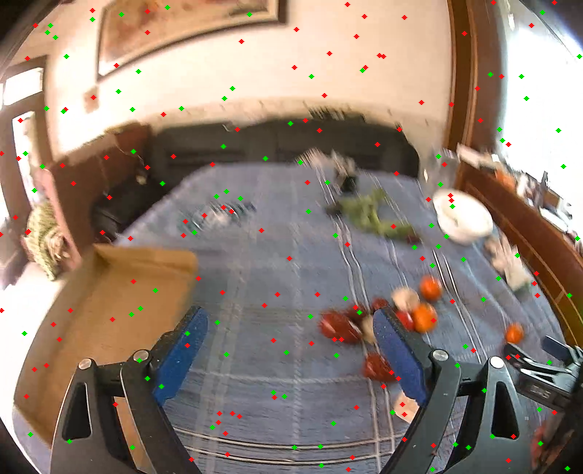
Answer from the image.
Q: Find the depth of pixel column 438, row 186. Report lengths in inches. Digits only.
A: 18.3
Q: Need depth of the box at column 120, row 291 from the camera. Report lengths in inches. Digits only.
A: 9.5
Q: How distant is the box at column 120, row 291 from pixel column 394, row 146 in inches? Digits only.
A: 56.0
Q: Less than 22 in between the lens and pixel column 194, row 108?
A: nope
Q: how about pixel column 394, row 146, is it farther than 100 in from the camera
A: nope
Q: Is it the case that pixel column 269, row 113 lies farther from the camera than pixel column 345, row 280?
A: yep
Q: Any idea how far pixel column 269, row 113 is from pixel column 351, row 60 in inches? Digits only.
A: 27.0
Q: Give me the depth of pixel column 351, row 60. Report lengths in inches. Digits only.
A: 41.9
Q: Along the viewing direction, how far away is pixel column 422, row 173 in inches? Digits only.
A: 52.2
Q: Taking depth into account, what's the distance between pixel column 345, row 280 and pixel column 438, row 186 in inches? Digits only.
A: 15.7
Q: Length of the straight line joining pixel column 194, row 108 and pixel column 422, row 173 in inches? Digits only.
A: 68.2
